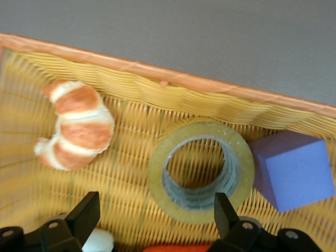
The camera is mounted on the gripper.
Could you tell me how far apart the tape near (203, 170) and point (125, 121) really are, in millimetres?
117mm.
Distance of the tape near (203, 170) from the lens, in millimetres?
264mm.
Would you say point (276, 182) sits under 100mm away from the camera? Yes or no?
No.
